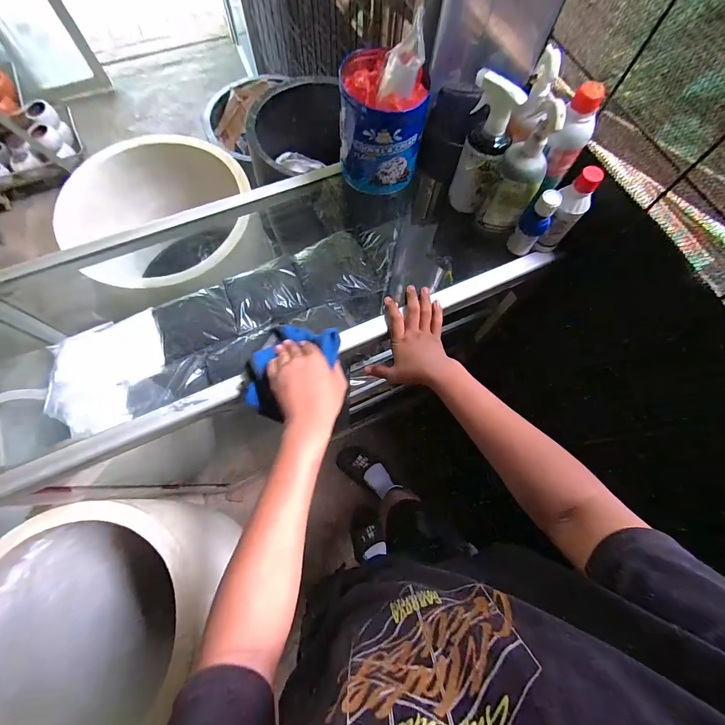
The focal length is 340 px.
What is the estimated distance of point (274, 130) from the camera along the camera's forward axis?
105.4 cm

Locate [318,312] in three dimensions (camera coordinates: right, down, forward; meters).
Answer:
(-0.101, -0.116, 0.778)

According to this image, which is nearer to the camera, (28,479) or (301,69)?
(28,479)

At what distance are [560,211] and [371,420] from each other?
1019 millimetres

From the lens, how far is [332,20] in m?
1.135

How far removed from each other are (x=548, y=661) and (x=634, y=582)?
11.4cm

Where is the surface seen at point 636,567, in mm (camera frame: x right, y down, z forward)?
(226, 169, 278)

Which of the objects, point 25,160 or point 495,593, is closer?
point 495,593

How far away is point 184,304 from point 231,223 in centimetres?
24.5

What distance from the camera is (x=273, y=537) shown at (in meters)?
0.367

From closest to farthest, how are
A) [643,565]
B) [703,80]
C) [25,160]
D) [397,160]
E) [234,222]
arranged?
[643,565]
[703,80]
[397,160]
[234,222]
[25,160]

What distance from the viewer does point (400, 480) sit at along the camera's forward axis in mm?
1357

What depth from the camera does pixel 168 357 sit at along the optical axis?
0.745 meters

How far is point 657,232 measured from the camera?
0.479 metres

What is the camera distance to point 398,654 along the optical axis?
273mm

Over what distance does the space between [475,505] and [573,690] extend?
1.145 metres

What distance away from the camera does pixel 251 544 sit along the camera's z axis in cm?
36.3

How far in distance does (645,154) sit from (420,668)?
2.097 ft

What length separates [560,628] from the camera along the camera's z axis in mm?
250

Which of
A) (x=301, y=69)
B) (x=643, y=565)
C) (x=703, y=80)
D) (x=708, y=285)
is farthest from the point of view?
(x=301, y=69)

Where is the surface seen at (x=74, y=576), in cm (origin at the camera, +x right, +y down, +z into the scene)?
(-63.4, 47.2, 74.3)

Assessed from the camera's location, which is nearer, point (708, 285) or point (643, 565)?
point (643, 565)

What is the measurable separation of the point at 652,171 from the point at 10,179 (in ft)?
8.776
